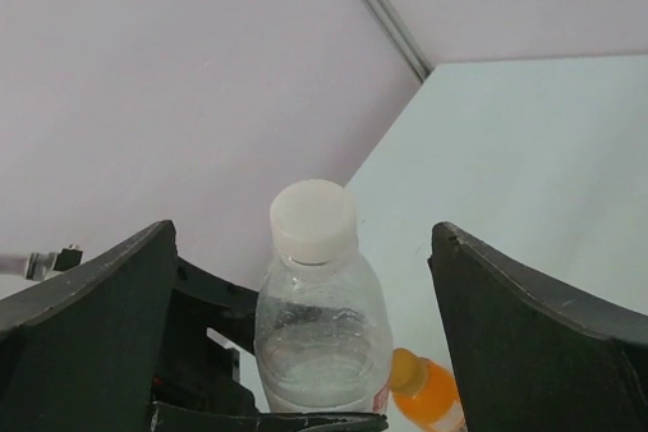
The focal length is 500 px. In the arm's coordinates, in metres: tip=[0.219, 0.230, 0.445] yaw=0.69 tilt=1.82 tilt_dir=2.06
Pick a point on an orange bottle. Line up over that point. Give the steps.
Orange bottle: pixel (423, 387)
Spot straight below the gripper: below the image
Error right in the image ≈ -0.107 m
Error up in the image ≈ 0.167 m
Image right, in the arm's axes = (cos(yaw), sin(yaw)) = (cos(0.69), sin(0.69)) = (0.771, 0.637)
Image up, in the arm's axes = (-sin(yaw), cos(yaw)) = (-0.637, 0.771)
Move = error right * image right + error up * image up = -0.107 * (0.771, 0.637) + 0.167 * (-0.637, 0.771) = (-0.189, 0.061) m
New position = tip + move = (0.219, 0.230) + (-0.189, 0.061) = (0.030, 0.291) m
Length of the move = sqrt((-0.189)^2 + 0.061^2) = 0.199 m
Lined up already (within 0.02 m)? 0.199 >= 0.02, so no
